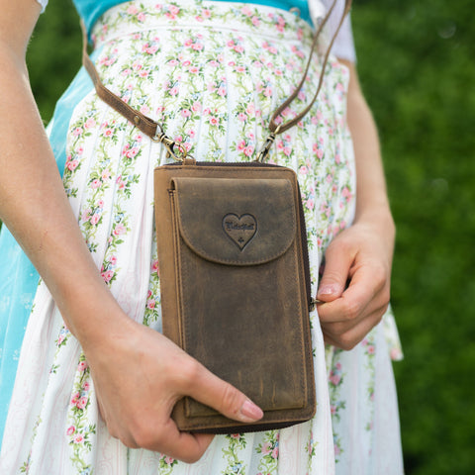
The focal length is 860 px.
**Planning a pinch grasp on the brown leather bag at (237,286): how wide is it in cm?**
10.7

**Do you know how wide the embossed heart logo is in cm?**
2.5

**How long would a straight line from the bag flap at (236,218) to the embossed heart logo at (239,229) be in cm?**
0.8

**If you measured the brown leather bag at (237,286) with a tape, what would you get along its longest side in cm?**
19.5

